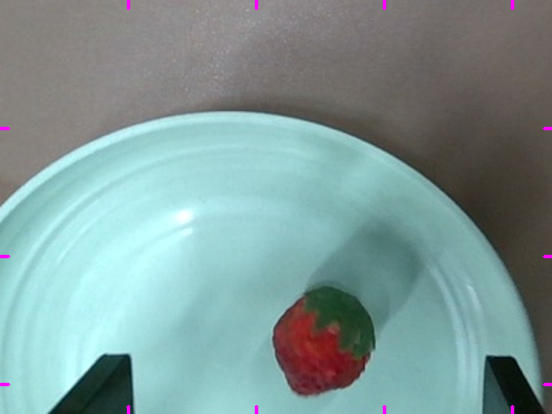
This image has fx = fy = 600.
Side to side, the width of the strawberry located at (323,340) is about 3.2 cm.
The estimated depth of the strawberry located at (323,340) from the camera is 18.4 cm.
